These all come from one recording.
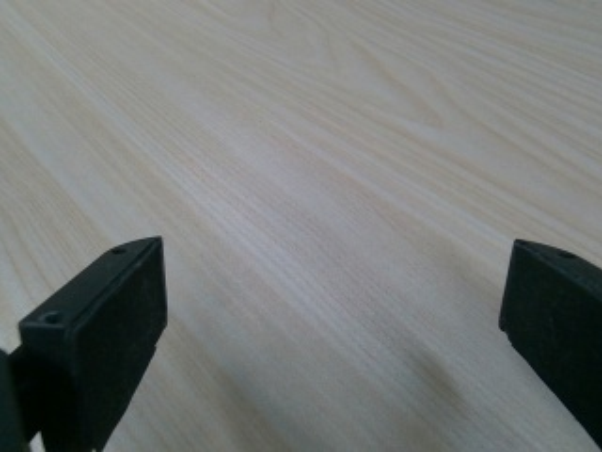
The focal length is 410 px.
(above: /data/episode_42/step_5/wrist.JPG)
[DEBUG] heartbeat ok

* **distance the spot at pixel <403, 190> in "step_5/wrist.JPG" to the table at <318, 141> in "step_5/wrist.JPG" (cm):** 4.0
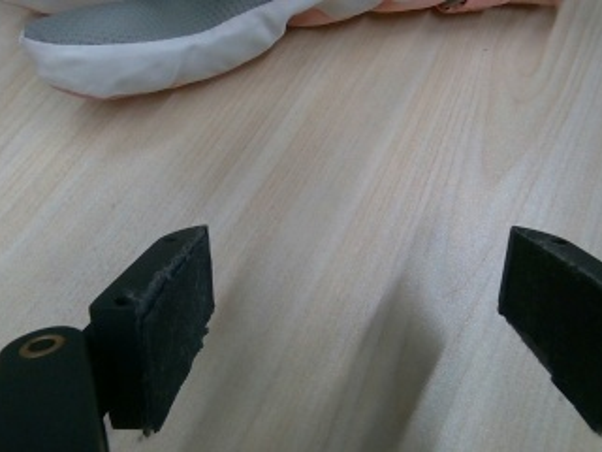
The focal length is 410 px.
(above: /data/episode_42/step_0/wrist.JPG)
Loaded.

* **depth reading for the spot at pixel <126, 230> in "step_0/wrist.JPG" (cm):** 12.3
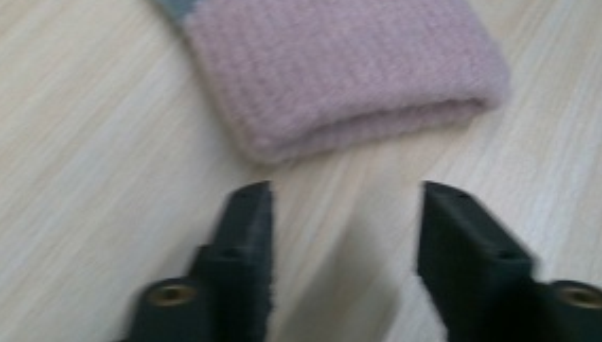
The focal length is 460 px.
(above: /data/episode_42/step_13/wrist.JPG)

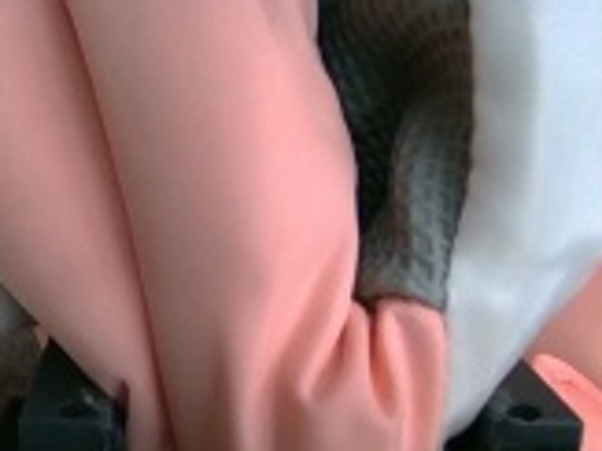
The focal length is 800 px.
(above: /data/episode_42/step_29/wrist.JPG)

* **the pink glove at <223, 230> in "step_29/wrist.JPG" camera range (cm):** 6.8
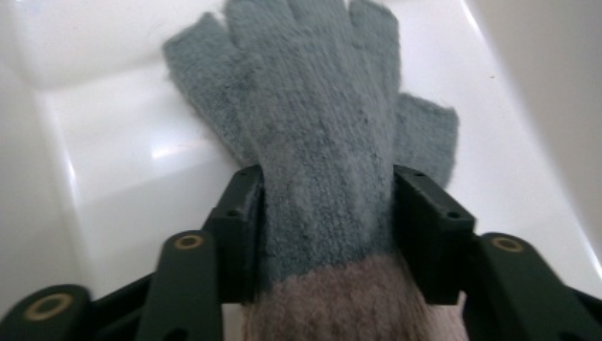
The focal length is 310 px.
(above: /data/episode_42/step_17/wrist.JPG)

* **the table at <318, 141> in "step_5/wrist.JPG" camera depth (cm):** 17.0
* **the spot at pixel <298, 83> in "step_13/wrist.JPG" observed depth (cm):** 12.1
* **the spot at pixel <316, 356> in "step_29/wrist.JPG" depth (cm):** 7.0
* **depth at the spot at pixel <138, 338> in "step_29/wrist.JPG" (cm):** 7.4
